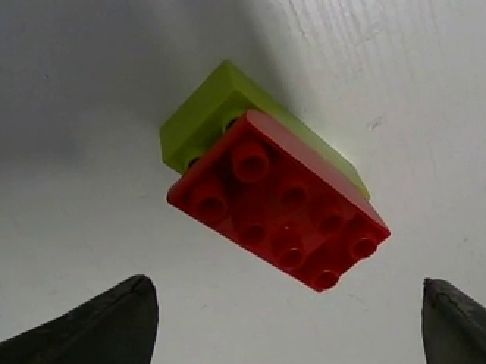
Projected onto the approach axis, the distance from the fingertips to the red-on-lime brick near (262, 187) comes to 2.6 centimeters.
